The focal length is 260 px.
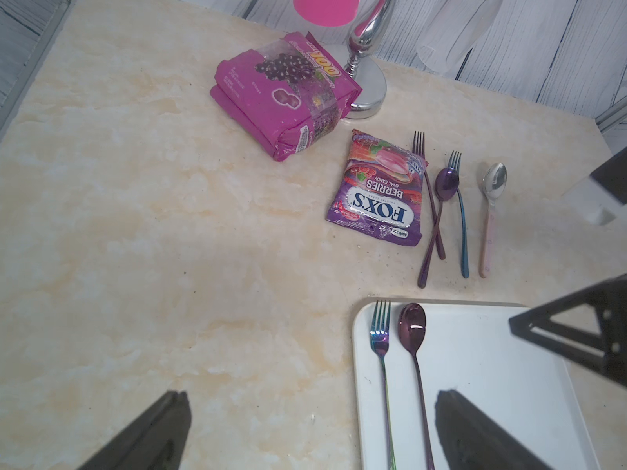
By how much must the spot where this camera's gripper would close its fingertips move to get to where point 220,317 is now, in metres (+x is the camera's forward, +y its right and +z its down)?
(0.174, -0.092, 0.028)

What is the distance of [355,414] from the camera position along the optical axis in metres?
0.27

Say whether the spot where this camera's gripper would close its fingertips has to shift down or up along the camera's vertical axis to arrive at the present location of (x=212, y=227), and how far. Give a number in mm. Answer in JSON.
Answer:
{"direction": "up", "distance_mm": 61}

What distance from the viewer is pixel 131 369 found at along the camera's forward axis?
229 millimetres

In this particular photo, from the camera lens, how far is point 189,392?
9.27 inches

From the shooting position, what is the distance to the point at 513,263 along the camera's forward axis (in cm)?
42.2

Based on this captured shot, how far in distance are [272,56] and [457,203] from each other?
34.2 centimetres

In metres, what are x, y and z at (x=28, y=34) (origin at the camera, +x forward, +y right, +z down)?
(0.371, -0.417, -0.274)

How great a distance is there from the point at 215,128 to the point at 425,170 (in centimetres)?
30.9

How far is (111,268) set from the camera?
0.26 m

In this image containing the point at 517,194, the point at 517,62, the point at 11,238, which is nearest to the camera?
the point at 11,238

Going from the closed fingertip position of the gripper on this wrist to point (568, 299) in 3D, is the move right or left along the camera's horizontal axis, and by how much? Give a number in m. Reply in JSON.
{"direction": "right", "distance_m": 0.189}

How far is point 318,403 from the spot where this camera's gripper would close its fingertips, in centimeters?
20.2

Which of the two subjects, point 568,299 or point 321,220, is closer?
point 568,299

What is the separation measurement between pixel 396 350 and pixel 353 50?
388 millimetres

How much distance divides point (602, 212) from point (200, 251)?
33.8cm

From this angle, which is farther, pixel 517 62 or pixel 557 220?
pixel 517 62

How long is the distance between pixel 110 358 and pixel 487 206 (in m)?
0.55

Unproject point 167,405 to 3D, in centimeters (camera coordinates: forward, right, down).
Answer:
(7.9, -4.6, 5.0)

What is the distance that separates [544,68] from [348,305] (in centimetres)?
66.9

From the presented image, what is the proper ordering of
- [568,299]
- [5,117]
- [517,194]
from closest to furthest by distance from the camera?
1. [568,299]
2. [5,117]
3. [517,194]

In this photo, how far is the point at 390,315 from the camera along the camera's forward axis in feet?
1.06

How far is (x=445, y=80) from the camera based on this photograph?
22.35 inches

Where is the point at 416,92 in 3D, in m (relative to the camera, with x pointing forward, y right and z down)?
(0.520, 0.194, -0.253)

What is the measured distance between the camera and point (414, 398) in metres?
0.29

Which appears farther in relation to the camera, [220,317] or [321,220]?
[321,220]

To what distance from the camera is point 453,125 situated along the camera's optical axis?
0.52m
